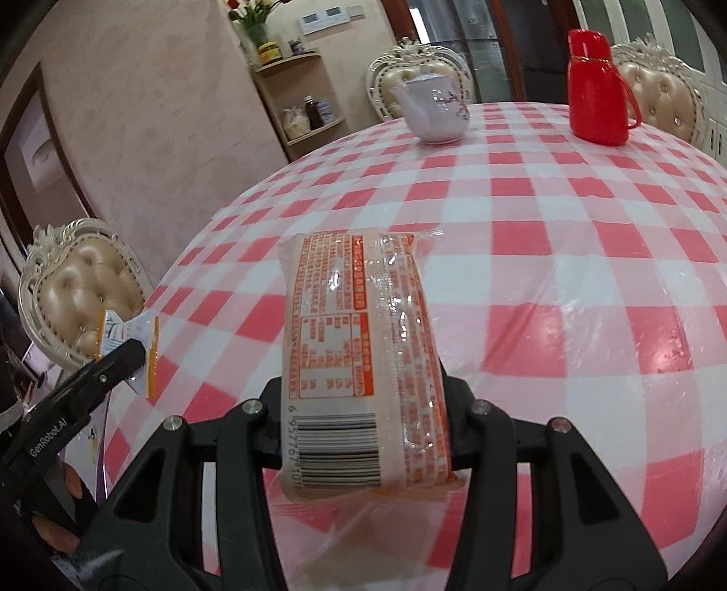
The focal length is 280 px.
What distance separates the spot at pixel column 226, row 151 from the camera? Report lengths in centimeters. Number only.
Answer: 94.8
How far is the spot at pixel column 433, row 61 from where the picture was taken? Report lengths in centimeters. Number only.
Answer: 106.5
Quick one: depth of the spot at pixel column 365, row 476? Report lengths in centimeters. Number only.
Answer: 6.5
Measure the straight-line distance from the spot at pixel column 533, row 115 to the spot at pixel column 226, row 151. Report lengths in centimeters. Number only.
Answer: 110.6
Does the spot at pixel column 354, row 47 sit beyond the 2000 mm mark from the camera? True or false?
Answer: false
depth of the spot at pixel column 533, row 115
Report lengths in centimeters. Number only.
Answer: 57.1
